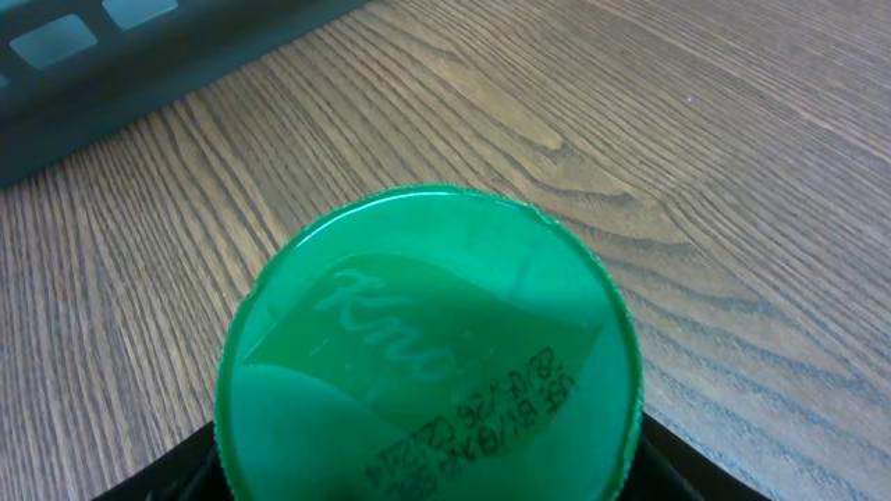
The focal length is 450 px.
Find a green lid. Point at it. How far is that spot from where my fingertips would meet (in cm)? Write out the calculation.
Where the fingertips would meet: at (440, 414), depth ≈ 9.5 cm
Green lid: at (432, 363), depth ≈ 6.9 cm
Forward = object depth - fingertip depth = 6.9 - 9.5 = -2.6 cm
Right of the fingertips ≈ -0.1 cm
Down from the fingertips ≈ -1.7 cm
Straight-line distance = √(forward² + right² + down²) = √((-2.6)² + (-0.1)² + (-1.7)²) = 3.1 cm
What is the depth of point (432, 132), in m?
0.21
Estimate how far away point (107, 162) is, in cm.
22.0
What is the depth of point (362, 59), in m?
0.24
